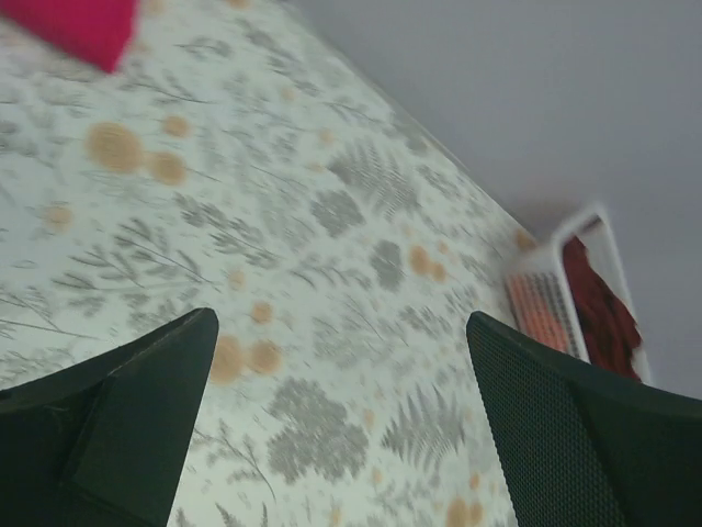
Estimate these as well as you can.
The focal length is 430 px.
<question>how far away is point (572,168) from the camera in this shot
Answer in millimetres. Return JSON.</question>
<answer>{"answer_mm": 652}</answer>
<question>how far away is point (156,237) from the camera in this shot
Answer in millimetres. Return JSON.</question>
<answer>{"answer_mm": 329}</answer>
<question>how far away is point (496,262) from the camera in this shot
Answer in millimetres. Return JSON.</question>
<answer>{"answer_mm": 670}</answer>
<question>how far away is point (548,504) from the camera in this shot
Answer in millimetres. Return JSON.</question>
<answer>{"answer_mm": 89}</answer>
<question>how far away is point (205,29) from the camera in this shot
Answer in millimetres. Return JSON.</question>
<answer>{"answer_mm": 387}</answer>
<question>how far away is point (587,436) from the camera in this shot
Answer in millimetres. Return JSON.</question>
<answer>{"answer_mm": 75}</answer>
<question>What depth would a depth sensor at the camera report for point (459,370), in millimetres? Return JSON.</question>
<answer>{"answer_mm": 561}</answer>
